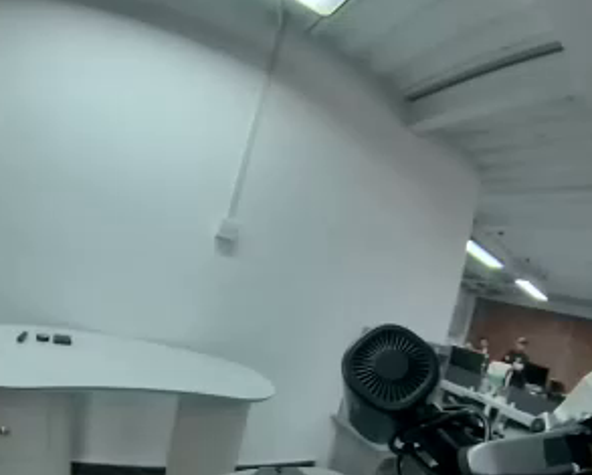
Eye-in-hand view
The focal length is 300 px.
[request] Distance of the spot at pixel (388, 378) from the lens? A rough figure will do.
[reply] About 21 centimeters.
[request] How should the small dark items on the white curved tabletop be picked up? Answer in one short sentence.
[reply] Grip them one at a time from above with a gentle, precise grasp.
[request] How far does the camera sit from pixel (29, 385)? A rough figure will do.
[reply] About 53 centimeters.
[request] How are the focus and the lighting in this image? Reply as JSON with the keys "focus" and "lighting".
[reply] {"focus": "soft and slightly blurry", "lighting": "indoor ceiling lights"}
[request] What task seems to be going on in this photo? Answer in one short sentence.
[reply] No clear task is visible, though the camera is looking across an office with a few small items on a table.
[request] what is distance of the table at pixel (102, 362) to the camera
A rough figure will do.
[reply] About 82 centimeters.
